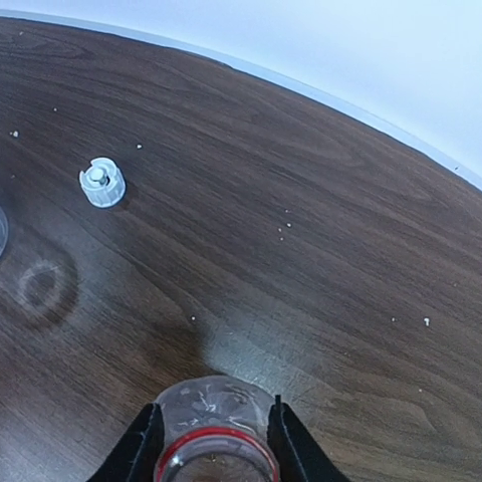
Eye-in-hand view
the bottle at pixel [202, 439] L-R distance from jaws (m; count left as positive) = 0.004
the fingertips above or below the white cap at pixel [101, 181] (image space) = below
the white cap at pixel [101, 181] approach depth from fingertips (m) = 0.180
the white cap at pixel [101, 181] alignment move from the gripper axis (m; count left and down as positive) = [0.085, -0.028]
